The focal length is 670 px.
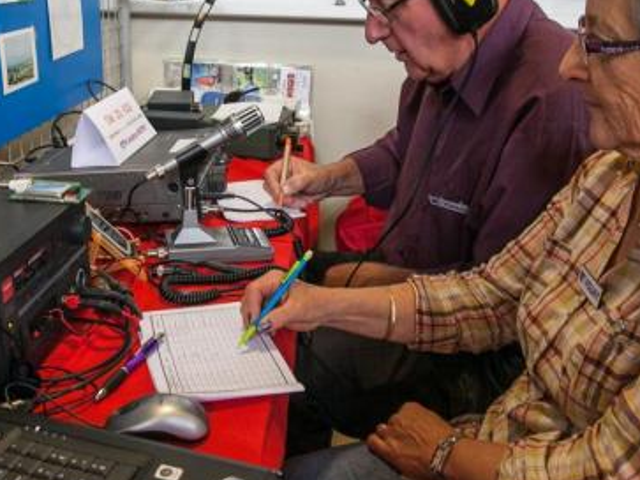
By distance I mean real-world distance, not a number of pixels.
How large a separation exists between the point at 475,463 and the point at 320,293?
1.02ft

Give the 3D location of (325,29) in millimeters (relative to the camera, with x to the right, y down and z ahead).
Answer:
(10, -691, 2210)

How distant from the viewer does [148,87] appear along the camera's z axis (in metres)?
2.29

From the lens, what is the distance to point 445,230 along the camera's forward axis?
1304 millimetres

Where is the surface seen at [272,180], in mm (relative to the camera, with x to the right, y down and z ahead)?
(-111, -133, 1507)

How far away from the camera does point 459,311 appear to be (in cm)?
107

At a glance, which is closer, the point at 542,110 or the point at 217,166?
the point at 542,110

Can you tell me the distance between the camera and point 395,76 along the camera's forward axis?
7.41 feet

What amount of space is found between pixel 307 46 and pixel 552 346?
1.60 meters

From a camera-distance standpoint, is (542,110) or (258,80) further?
(258,80)

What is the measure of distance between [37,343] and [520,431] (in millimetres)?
621

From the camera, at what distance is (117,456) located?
580 mm

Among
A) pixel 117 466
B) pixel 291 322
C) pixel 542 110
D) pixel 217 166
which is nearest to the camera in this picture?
pixel 117 466

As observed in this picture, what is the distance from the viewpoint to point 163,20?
86.1 inches

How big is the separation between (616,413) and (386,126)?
171 cm

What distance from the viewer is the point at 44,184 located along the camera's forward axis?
3.02 feet

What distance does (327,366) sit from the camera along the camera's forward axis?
4.56 ft

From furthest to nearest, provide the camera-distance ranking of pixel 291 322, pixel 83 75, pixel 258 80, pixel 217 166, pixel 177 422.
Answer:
pixel 258 80 > pixel 83 75 > pixel 217 166 > pixel 291 322 > pixel 177 422

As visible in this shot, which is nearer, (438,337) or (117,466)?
(117,466)

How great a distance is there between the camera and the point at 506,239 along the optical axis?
1.17m

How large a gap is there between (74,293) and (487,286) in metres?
0.62

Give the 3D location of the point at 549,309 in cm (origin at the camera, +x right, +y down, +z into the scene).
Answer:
(29, 9, 89)

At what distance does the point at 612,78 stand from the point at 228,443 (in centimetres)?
56
